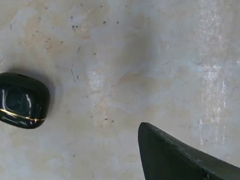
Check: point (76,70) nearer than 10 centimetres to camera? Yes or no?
no

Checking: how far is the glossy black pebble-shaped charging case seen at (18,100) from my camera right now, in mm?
about 216 millimetres

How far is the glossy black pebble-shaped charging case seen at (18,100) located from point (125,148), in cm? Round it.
about 10 centimetres

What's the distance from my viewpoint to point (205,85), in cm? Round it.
about 22 centimetres

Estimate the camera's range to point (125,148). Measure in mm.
about 246 millimetres

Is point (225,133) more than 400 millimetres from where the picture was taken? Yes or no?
no

